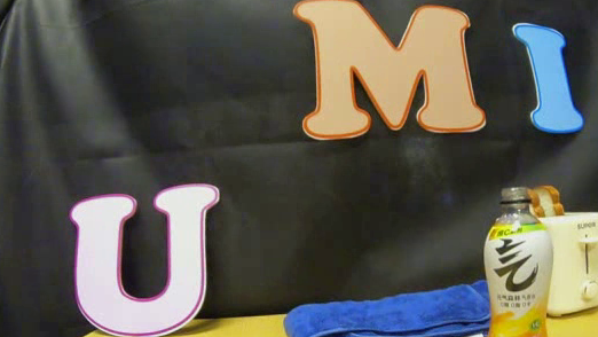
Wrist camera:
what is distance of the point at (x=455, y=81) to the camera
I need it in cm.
The depth is 61.0 cm.

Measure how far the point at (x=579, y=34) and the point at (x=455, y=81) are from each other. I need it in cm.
My estimate is 38.1 cm.

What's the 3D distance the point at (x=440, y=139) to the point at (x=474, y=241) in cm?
The distance is about 22.1 cm.

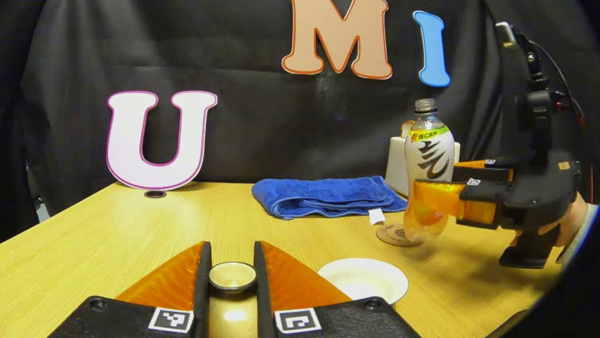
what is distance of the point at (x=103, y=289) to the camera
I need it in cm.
The depth is 17.4 cm.

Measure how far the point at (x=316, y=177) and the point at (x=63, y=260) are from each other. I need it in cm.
My estimate is 64.0 cm.

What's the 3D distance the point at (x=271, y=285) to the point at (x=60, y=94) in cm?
The distance is about 67.5 cm.

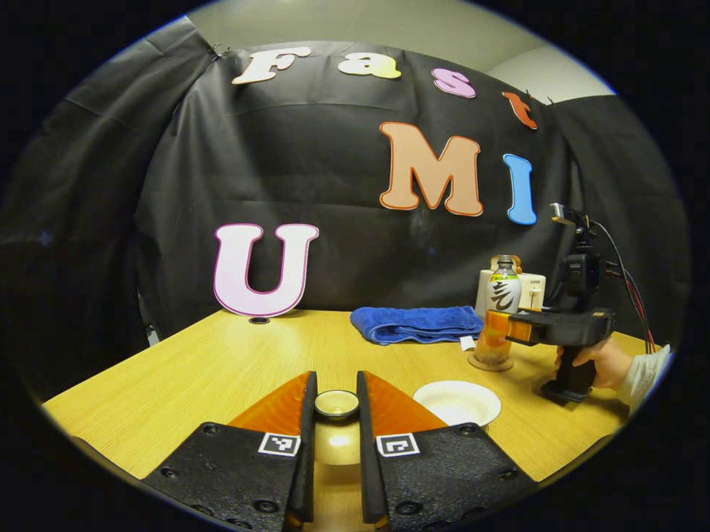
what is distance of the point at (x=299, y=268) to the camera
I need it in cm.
The depth is 63.2 cm.

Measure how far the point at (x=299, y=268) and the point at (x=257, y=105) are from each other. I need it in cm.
My estimate is 63.5 cm.

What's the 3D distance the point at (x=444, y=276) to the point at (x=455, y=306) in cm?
The distance is about 11.6 cm.

